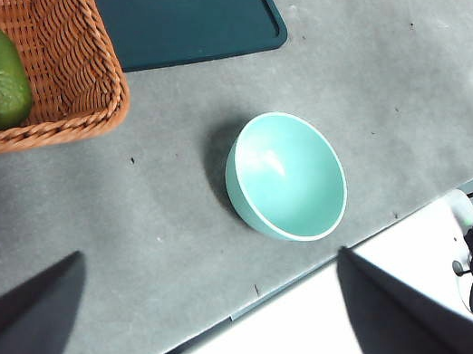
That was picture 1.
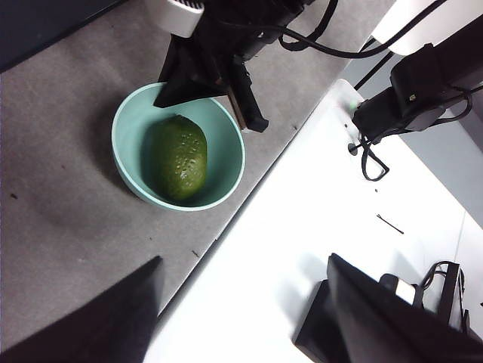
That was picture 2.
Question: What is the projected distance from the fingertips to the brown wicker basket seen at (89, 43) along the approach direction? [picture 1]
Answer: 22.5cm

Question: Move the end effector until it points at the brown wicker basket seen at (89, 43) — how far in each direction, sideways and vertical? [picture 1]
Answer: 9.6cm to the left, 4.5cm up

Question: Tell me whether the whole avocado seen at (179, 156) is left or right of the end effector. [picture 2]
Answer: left

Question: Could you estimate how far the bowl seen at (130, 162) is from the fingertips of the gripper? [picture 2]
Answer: 22.9cm

